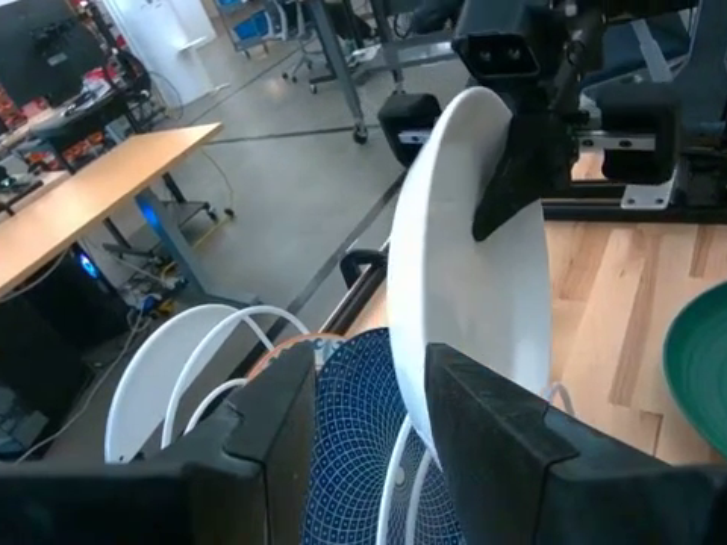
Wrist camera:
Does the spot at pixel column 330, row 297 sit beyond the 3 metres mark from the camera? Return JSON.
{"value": false}
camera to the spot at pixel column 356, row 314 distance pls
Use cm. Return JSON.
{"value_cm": 67.0}
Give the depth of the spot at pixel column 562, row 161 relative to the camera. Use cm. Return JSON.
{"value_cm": 30.8}
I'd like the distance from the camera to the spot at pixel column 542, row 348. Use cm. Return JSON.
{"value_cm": 33.4}
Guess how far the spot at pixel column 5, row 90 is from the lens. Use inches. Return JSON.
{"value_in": 88.1}
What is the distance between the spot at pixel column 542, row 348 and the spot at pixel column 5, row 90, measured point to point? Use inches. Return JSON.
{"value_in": 111.0}
